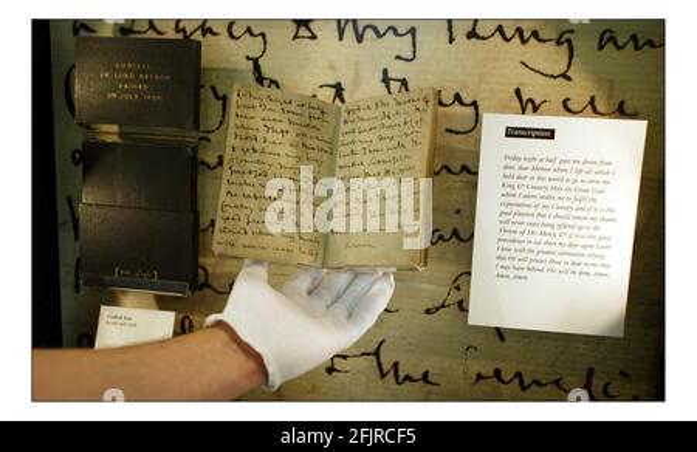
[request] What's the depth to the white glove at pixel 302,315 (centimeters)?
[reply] approximately 86.0 cm
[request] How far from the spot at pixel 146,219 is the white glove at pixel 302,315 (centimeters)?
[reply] approximately 17.8 cm
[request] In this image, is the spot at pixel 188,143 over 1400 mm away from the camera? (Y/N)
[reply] N
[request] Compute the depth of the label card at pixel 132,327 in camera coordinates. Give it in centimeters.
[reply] approximately 87.3 cm
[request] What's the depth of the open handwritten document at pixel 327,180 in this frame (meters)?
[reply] approximately 0.849 m
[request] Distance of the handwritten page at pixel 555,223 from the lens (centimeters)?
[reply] approximately 83.7 cm
